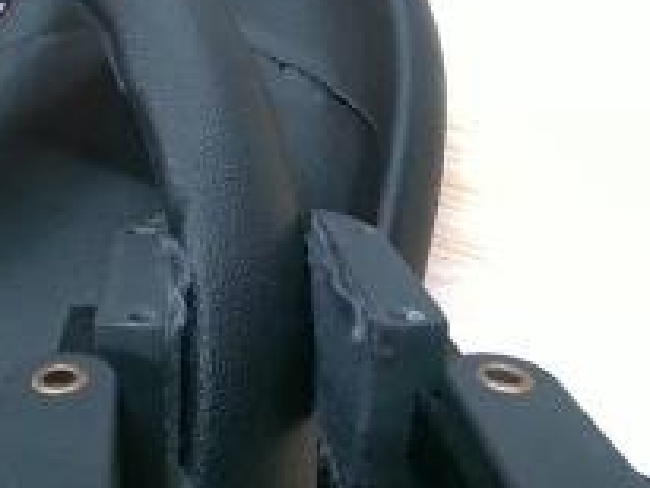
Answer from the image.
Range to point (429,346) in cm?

7.6 cm

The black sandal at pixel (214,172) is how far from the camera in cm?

9.2 cm

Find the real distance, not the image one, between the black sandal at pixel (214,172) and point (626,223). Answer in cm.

10.0 cm

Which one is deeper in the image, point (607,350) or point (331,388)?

point (607,350)

